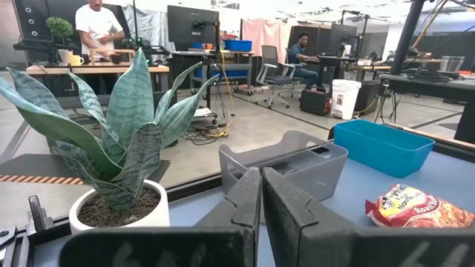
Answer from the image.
(1) which direction should the robot hand go, and how much, to face the Roast Beef Maruchan packet at <406, 208> straight on
In m, please. Round it.
Solution: right: 0.23 m / down: 0.16 m
(2) After a 0.3 m push forward along its pointing axis, is the end effector still shy of the Roast Beef Maruchan packet at <406, 208>?
Solution: no
